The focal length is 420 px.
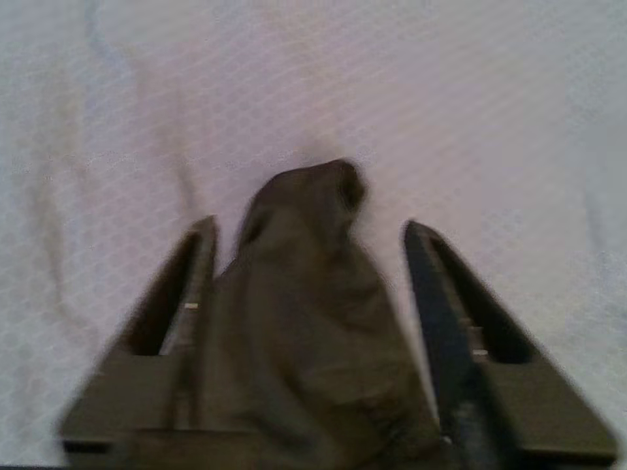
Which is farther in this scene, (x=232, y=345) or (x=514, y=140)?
(x=514, y=140)

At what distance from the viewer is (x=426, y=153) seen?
0.242m

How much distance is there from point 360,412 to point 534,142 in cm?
19.0

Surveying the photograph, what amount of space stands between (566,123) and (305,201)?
7.13 inches

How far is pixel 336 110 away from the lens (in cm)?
23.4

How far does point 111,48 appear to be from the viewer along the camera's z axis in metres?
0.206

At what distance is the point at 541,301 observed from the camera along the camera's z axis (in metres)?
0.236

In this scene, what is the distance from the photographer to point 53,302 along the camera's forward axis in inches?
6.87

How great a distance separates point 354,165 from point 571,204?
5.30 inches

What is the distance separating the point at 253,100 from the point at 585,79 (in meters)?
0.213

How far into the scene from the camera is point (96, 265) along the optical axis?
0.183 metres

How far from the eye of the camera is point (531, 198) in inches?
9.86

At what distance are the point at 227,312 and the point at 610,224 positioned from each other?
224 mm

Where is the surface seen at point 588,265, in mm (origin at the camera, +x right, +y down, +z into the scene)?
(152, 17, 247)

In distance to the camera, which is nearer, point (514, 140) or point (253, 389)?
point (253, 389)

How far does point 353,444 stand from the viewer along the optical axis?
171mm

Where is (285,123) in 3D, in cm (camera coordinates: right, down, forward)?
(-1.6, -6.0, 22.4)

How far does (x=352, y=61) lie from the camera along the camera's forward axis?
0.798ft

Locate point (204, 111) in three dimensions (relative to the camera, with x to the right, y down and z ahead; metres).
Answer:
(-0.057, -0.064, 0.214)

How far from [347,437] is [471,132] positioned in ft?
0.592
